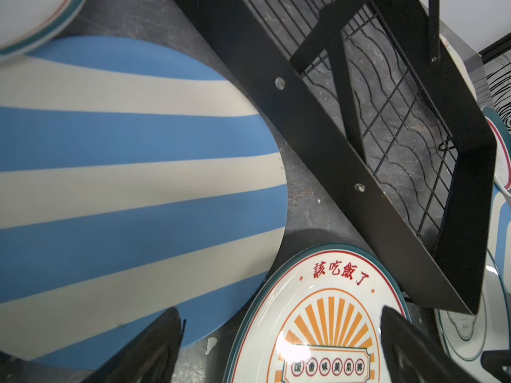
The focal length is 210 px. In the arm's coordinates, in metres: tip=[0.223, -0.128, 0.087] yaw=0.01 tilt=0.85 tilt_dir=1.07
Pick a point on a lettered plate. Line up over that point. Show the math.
Lettered plate: pixel (308, 337)
Where the gripper would land: (227, 291)
Offset right in the picture: about 0.072 m
Offset up in the picture: about -0.040 m
Picture right, in the arm's axes = (cos(yaw), sin(yaw)) = (cos(0.01), sin(0.01)) = (1.000, 0.010)
Picture up, in the arm's axes = (-sin(yaw), cos(yaw)) = (-0.010, 1.000)
Move = offset right * picture right + offset up * picture up = 0.072 * (1.000, 0.010) + (-0.040) * (-0.010, 1.000) = (0.072, -0.039) m
Target = tip + move = (0.223, -0.128) + (0.072, -0.039) = (0.295, -0.167) m
Length of the move = sqrt(0.072^2 + (-0.039)^2) = 0.082 m
Lined up to begin with (within 0.02 m)? 0.082 >= 0.02, so no
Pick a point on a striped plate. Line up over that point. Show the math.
Striped plate: pixel (133, 194)
Where the gripper would land: (227, 291)
Offset right in the picture: about -0.068 m
Offset up in the picture: about 0.063 m
Picture right, in the arm's axes = (cos(yaw), sin(yaw)) = (cos(0.01), sin(0.01)) = (1.000, 0.010)
Picture up, in the arm's axes = (-sin(yaw), cos(yaw)) = (-0.010, 1.000)
Move = offset right * picture right + offset up * picture up = -0.068 * (1.000, 0.010) + 0.063 * (-0.010, 1.000) = (-0.069, 0.062) m
Target = tip + move = (0.223, -0.128) + (-0.069, 0.062) = (0.154, -0.066) m
Length of the move = sqrt((-0.069)^2 + 0.062^2) = 0.093 m
Lined up to begin with (within 0.02 m)? 0.093 >= 0.02, so no
